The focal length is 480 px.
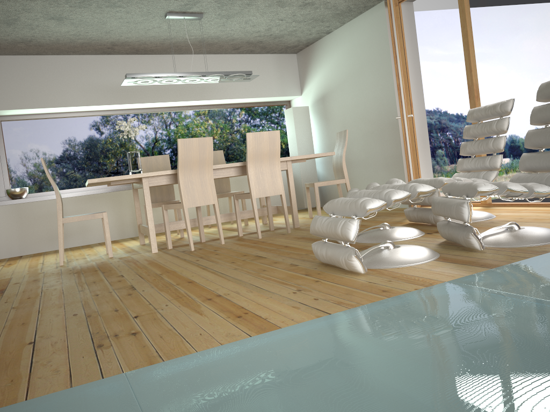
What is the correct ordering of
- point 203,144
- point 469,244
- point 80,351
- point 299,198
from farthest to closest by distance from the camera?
point 299,198
point 203,144
point 469,244
point 80,351

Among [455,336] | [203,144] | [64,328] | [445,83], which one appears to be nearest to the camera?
[455,336]

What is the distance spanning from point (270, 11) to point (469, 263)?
3.98 metres

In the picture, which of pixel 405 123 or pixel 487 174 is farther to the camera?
pixel 405 123

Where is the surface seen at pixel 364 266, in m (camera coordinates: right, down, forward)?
(0.47, 0.39, 2.49)

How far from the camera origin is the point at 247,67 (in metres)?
7.17

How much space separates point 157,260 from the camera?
396 centimetres

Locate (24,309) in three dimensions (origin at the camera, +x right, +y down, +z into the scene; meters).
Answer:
(-1.43, 0.68, 2.72)

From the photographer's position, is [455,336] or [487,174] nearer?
[455,336]

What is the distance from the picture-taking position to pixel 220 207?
693 cm

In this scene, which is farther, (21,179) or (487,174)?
(21,179)

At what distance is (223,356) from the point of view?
160cm

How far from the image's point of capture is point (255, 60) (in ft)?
23.7

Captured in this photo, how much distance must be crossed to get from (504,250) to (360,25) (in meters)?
4.12

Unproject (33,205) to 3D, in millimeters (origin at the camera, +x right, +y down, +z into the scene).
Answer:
(-2992, 173, 5886)

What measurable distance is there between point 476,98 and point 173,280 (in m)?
3.49

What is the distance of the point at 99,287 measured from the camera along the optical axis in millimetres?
3124

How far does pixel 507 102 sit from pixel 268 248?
7.65ft

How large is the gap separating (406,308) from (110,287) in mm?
1997

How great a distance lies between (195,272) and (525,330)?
216cm

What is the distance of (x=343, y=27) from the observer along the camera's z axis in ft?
20.8

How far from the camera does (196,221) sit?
5127 millimetres

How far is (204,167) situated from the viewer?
4.46m
